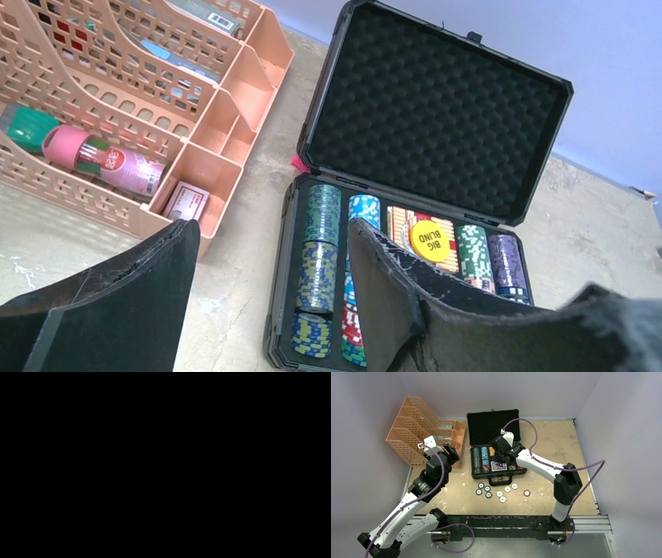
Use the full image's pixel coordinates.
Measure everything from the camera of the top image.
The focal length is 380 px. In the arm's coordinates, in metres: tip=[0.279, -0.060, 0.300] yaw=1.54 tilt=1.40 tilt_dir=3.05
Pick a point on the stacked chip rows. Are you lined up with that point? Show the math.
Stacked chip rows: pixel (320, 249)
Spot straight below the gripper: (186, 331)
Error right in the image ≈ 0.119 m
Error up in the image ≈ 0.076 m
Image right, in the arm's axes = (cos(yaw), sin(yaw)) = (cos(1.54), sin(1.54)) = (0.031, 1.000)
Image up, in the arm's axes = (-sin(yaw), cos(yaw)) = (-1.000, 0.031)
Move = error right × image right + error up × image up = 0.119 × (0.031, 1.000) + 0.076 × (-1.000, 0.031) = (-0.072, 0.121) m
New position = tip + move = (0.279, -0.060) + (-0.072, 0.121) = (0.207, 0.061) m
Distance to move = √((-0.072)² + 0.121²) = 0.141 m
Lined up (within 0.02 m)? 0.141 ≥ 0.02, so no
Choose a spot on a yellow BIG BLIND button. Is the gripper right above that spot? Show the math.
Yellow BIG BLIND button: pixel (429, 238)
Spot straight below the gripper: (186, 331)
Error right in the image ≈ 0.250 m
Error up in the image ≈ 0.102 m
Image right, in the arm's axes = (cos(yaw), sin(yaw)) = (cos(1.54), sin(1.54)) = (0.031, 1.000)
Image up, in the arm's axes = (-sin(yaw), cos(yaw)) = (-1.000, 0.031)
Move = error right × image right + error up × image up = 0.250 × (0.031, 1.000) + 0.102 × (-1.000, 0.031) = (-0.094, 0.253) m
New position = tip + move = (0.279, -0.060) + (-0.094, 0.253) = (0.185, 0.193) m
Distance to move = √((-0.094)² + 0.253²) = 0.270 m
Lined up (within 0.02 m)? 0.270 ≥ 0.02, so no
